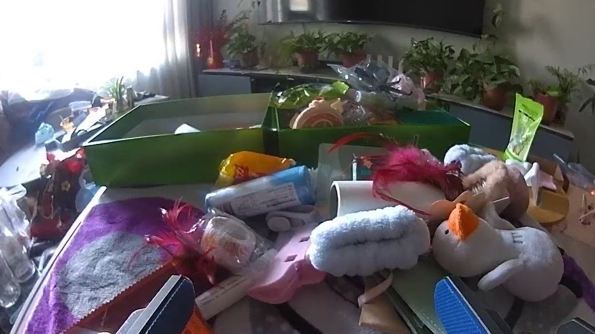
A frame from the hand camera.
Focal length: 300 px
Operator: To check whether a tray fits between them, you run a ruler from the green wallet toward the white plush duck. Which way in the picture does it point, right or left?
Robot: right
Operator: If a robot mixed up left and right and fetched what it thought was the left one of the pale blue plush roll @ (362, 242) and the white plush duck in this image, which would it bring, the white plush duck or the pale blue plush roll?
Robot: the white plush duck
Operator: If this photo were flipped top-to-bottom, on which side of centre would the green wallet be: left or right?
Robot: right
